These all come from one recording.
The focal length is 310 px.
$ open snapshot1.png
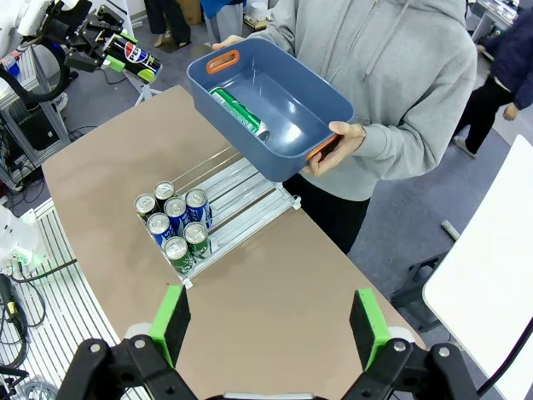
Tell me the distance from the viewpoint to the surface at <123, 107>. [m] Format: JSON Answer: {"result_m": 2.179}
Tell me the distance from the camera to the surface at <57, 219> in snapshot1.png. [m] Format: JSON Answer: {"result_m": 0.911}
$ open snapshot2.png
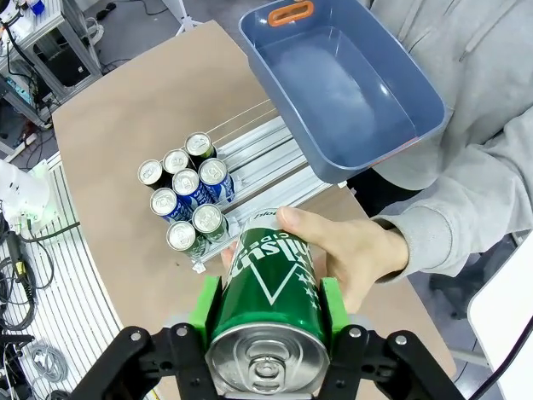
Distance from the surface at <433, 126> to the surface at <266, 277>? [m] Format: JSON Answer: {"result_m": 0.392}
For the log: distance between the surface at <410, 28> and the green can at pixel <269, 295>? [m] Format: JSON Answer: {"result_m": 0.485}
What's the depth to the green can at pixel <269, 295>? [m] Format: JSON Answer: {"result_m": 0.109}
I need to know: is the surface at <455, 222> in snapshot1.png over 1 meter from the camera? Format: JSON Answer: {"result": true}
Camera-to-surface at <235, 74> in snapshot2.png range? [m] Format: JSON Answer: {"result_m": 0.775}
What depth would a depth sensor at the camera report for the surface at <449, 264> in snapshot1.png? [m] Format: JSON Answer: {"result_m": 0.801}
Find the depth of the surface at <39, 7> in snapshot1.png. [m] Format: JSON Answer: {"result_m": 0.293}
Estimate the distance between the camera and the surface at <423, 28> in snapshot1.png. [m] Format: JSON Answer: {"result_m": 0.469}
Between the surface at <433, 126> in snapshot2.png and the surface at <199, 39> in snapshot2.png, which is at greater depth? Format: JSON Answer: {"result": "surface at <199, 39> in snapshot2.png"}
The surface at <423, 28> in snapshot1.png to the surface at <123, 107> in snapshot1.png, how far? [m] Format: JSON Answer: {"result_m": 2.262}
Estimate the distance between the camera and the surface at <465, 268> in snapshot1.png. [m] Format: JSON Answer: {"result_m": 0.797}
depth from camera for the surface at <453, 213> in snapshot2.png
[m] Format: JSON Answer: {"result_m": 0.293}
